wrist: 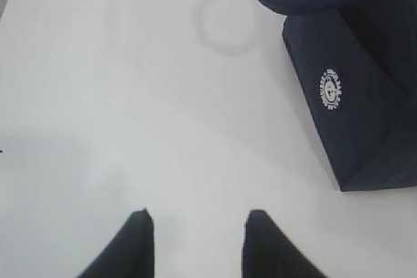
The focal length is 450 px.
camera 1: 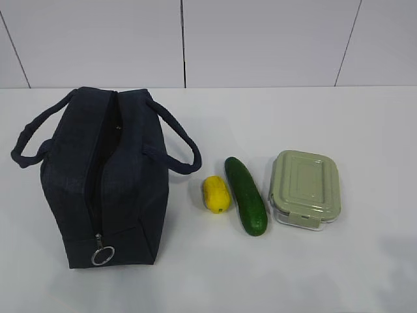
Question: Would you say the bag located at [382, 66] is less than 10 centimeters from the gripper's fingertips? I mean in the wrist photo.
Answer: no

